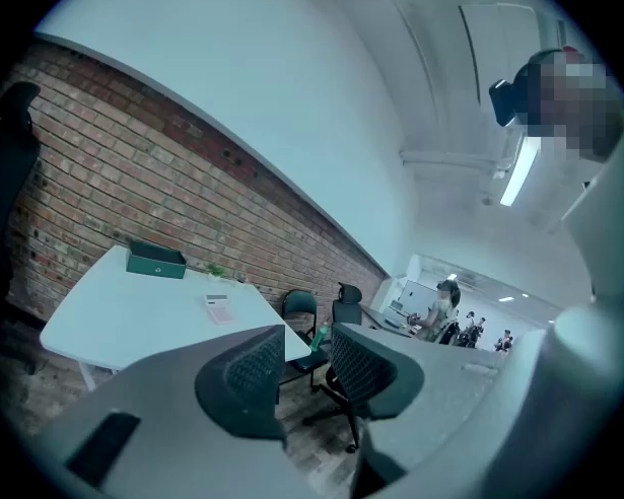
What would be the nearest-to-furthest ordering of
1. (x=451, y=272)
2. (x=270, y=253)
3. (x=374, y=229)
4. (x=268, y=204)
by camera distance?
(x=268, y=204), (x=270, y=253), (x=374, y=229), (x=451, y=272)

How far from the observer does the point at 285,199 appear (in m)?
1.02

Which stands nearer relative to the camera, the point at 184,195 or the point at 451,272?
the point at 184,195

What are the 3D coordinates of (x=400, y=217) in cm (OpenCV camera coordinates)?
(144.7, -52.1, 228.5)

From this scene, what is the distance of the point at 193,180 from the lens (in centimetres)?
61.5

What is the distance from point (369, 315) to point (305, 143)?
2.08 m

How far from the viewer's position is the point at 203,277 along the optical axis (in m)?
0.73

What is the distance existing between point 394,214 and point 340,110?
5.304 ft

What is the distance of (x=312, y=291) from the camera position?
1.54 m

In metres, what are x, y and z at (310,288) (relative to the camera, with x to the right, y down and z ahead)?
(-0.010, 0.395, 1.517)

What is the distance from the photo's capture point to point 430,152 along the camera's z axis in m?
1.42

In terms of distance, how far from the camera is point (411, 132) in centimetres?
156.1

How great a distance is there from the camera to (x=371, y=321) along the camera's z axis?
6.031 feet

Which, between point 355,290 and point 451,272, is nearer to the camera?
point 355,290

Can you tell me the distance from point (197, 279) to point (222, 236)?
276mm

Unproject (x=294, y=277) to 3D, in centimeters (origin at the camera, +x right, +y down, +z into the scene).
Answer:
(-15.0, 24.4, 131.3)

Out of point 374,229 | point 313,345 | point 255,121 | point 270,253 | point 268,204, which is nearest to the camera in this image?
point 255,121

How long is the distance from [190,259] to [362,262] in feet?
6.59

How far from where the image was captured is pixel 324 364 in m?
1.09

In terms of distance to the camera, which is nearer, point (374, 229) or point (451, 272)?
point (374, 229)

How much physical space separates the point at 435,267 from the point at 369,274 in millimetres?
2572

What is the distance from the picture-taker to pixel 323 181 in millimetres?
995

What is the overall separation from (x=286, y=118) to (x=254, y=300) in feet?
3.41
